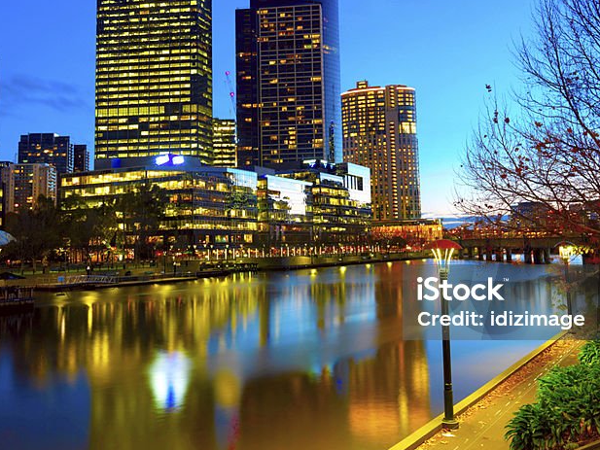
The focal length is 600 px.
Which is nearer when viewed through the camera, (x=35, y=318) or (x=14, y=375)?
(x=14, y=375)

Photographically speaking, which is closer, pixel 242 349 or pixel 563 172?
pixel 563 172

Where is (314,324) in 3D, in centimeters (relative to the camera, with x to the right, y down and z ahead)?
(113, 750, 4621)

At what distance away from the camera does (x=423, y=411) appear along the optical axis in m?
21.7

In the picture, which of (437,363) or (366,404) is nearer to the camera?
(366,404)

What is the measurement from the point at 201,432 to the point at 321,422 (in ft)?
13.4

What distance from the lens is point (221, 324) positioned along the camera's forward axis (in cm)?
4672

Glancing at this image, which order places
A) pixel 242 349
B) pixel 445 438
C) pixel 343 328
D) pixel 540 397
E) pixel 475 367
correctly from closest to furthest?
1. pixel 540 397
2. pixel 445 438
3. pixel 475 367
4. pixel 242 349
5. pixel 343 328

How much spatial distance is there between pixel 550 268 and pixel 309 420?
66164mm

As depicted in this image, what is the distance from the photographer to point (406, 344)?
119 feet

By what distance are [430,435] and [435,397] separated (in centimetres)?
876

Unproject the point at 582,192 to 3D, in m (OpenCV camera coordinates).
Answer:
(7.71, -0.89, 16.18)

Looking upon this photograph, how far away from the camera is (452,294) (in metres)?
59.0

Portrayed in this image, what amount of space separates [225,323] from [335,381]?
69.1ft

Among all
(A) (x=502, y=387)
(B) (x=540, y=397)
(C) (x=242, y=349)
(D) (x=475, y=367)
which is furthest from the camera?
(C) (x=242, y=349)

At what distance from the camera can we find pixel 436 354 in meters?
33.0

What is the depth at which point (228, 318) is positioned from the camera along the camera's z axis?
50.2 metres

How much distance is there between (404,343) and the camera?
36.5 meters

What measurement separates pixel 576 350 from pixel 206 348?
68.4 feet

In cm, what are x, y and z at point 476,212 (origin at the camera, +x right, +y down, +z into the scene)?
(494, -37, 1667)

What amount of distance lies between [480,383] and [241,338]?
1823 centimetres

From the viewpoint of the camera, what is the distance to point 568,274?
27.8 meters

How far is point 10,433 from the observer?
21.3 metres
